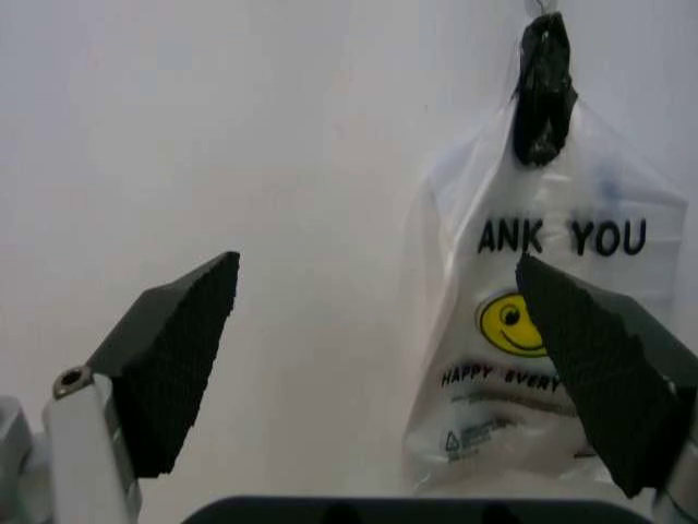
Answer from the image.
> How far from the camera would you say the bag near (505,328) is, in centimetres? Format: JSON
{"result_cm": 43.6}
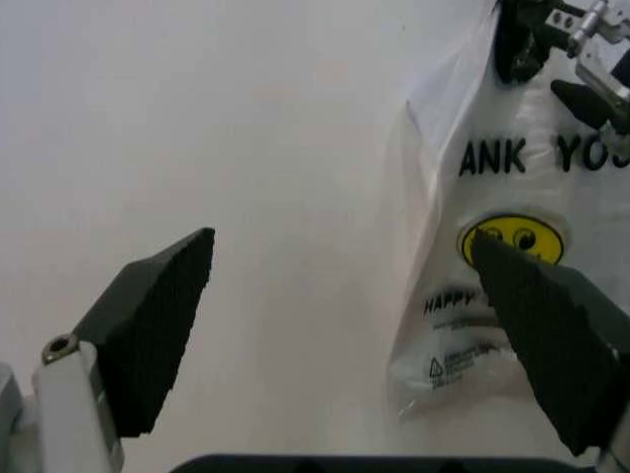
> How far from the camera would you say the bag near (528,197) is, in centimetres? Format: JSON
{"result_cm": 38.6}
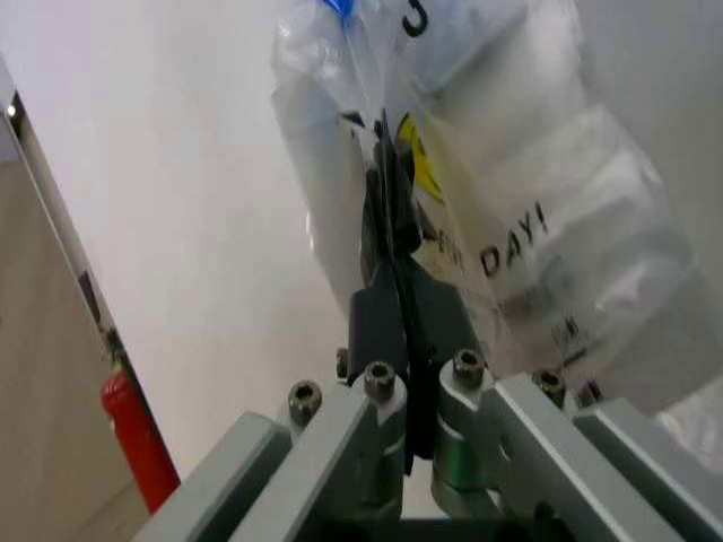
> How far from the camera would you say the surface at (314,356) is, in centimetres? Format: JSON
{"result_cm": 53.1}
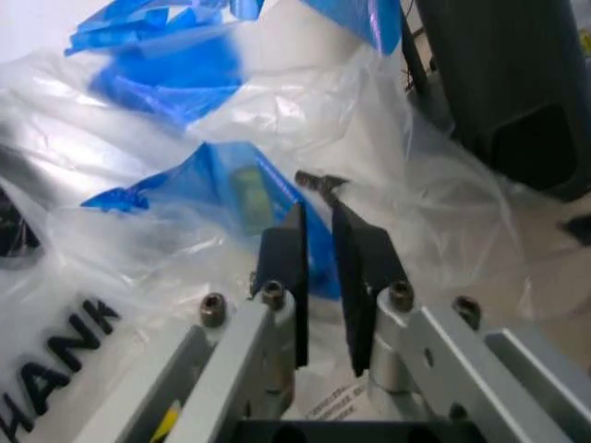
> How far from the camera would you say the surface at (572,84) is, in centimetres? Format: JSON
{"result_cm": 51.9}
